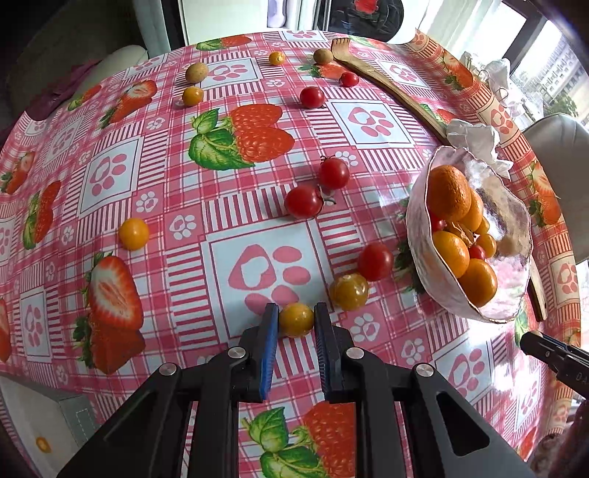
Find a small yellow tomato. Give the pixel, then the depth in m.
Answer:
(295, 319), 0.109 m

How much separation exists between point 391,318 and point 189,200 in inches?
6.27

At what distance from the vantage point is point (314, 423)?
0.110 metres

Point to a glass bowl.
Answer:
[510, 235]

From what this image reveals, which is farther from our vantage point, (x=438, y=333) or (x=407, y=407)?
(x=438, y=333)

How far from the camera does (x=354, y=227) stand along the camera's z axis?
15.1 cm

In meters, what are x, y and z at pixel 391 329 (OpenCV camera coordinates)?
(0.062, 0.051, 0.133)

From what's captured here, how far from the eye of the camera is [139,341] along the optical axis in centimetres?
11.3

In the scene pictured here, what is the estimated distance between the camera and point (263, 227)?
0.144 m

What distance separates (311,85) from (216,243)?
0.196 m

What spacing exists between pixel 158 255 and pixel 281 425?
13.4 centimetres

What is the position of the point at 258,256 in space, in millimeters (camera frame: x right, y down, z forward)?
(-23, 3, 138)

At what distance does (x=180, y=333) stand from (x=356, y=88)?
0.288m

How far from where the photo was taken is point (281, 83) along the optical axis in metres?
0.194

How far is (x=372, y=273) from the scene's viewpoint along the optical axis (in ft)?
0.423

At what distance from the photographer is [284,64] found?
209mm

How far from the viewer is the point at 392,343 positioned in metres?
0.130

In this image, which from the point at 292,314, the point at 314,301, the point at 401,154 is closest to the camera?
the point at 292,314

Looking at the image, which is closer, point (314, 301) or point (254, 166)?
point (314, 301)
